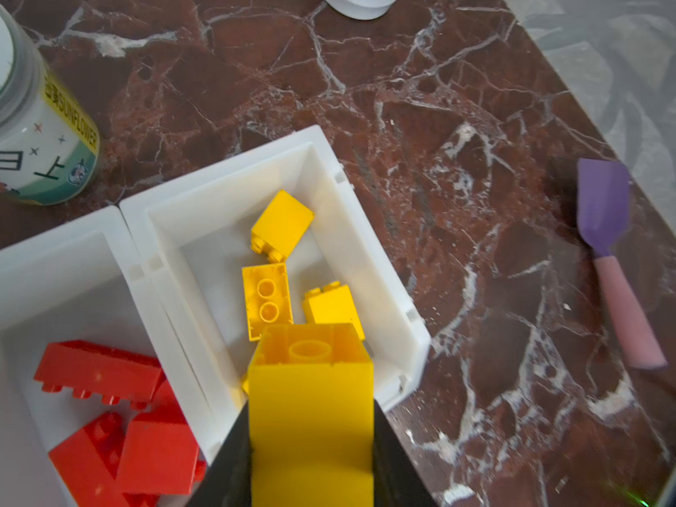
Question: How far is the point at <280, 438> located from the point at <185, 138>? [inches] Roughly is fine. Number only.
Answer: 9

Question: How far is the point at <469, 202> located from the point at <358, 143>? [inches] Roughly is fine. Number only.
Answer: 5

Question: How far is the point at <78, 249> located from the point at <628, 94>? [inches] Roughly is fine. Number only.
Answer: 24

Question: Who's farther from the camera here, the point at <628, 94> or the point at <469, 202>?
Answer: point at <628, 94>

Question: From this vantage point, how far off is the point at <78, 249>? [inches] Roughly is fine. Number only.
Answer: 5

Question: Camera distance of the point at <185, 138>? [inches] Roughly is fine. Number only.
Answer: 9

